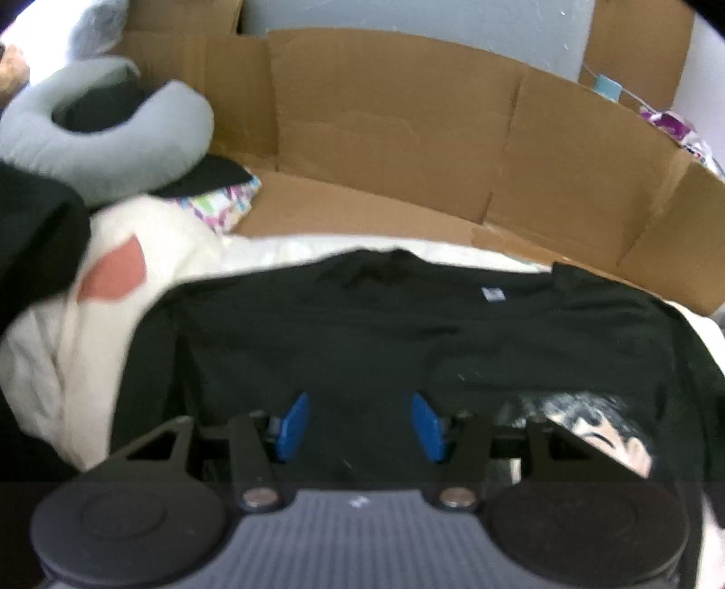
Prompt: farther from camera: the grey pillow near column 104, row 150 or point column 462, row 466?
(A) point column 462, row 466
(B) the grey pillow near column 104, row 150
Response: B

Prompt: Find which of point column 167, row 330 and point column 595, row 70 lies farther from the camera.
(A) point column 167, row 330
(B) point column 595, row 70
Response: B

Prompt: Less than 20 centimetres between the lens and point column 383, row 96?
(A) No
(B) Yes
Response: A

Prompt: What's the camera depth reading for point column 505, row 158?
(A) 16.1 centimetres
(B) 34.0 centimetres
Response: B

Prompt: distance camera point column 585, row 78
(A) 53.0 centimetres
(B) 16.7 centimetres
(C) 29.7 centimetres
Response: C

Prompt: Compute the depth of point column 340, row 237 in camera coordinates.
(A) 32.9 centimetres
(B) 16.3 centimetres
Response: A

